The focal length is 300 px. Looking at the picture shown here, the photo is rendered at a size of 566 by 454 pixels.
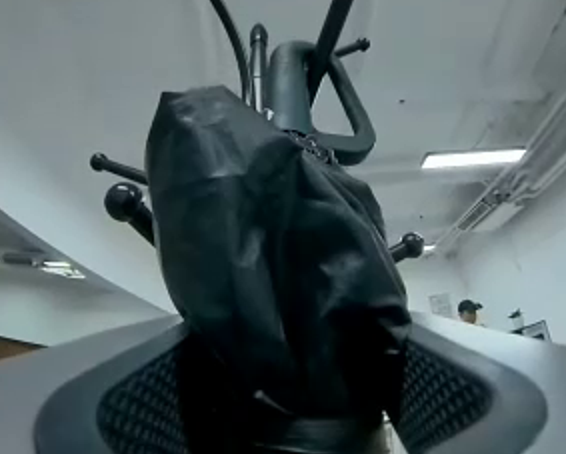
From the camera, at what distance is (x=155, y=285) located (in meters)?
4.705

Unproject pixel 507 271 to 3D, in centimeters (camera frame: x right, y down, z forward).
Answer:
(394.6, 93.6, 469.5)

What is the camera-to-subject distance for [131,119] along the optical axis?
3.136 m

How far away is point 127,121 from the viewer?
3142 mm

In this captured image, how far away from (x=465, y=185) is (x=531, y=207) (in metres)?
1.143

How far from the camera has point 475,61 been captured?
2.604 m

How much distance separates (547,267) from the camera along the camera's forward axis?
3.808 m

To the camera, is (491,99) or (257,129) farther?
(491,99)

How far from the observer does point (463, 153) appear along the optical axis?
264.9cm

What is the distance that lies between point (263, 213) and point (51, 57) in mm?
3529

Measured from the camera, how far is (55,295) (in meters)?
5.285

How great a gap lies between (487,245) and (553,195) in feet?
5.945

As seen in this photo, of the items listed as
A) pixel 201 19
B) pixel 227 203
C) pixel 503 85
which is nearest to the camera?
pixel 227 203

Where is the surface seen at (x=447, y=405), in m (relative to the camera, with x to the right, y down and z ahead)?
(0.044, 0.051, 0.075)

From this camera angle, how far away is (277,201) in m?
0.092

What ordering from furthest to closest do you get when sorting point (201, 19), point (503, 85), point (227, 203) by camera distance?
point (503, 85) > point (201, 19) > point (227, 203)

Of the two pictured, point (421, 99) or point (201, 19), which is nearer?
point (201, 19)

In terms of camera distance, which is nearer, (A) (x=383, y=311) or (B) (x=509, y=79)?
(A) (x=383, y=311)

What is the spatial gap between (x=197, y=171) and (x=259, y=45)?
372mm

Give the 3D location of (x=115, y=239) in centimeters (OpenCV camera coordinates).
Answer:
(-218.6, 21.6, 373.4)

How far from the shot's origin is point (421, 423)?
0.275 ft

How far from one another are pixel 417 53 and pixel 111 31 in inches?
118.98

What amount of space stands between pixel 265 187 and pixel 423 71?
11.343ft
